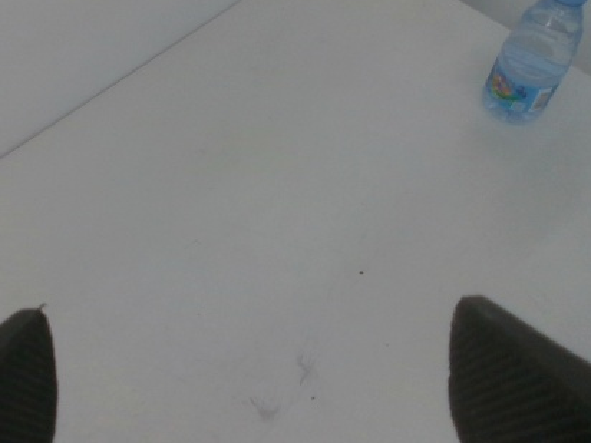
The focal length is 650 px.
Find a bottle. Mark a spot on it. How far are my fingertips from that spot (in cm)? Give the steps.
Where the fingertips would meet: pixel (250, 354), depth: about 11.9 cm
Bottle: pixel (540, 46), depth: about 57.4 cm
Ahead = object depth - fingertip depth = 57.4 - 11.9 = 45.5 cm
Right of the fingertips: about 26.9 cm
Down from the fingertips: about -15.3 cm
Total distance = sqrt(ahead^2 + right^2 + down^2) = sqrt(45.5^2 + 26.9^2 + (-15.3)^2) = 55.0 cm
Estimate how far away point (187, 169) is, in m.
0.669
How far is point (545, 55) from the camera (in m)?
0.576
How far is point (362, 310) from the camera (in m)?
0.571
